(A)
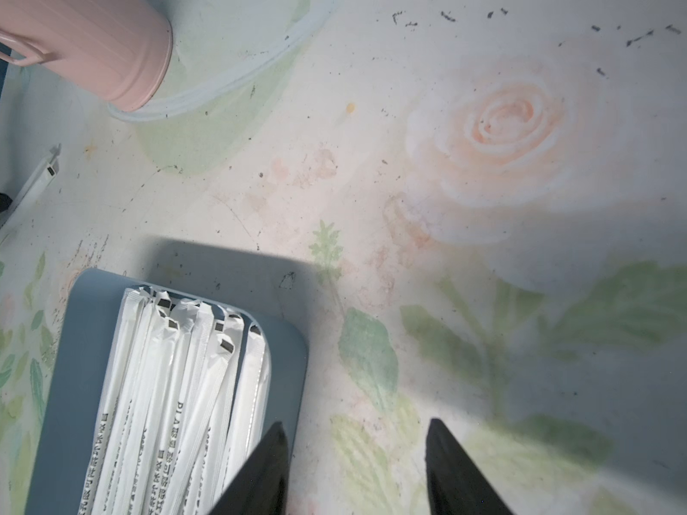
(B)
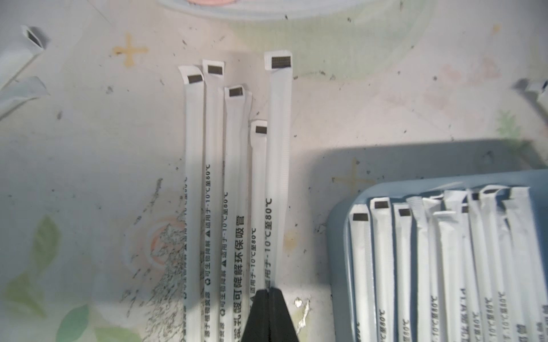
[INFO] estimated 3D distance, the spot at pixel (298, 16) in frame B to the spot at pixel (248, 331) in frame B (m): 0.19
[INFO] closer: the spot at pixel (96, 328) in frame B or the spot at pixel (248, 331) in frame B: spot at pixel (248, 331) in frame B
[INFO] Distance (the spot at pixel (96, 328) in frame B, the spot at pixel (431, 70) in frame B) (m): 0.30
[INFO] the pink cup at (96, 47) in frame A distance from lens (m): 0.23
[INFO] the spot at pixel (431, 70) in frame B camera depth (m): 0.15
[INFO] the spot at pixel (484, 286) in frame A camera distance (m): 0.14
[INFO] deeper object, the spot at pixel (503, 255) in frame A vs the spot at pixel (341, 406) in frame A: spot at pixel (341, 406) in frame A
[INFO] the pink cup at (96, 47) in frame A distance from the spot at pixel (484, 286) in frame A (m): 0.32
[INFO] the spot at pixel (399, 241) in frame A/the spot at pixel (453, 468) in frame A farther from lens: spot at pixel (399, 241) in frame A
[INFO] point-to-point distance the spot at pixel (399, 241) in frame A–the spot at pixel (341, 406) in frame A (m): 0.09
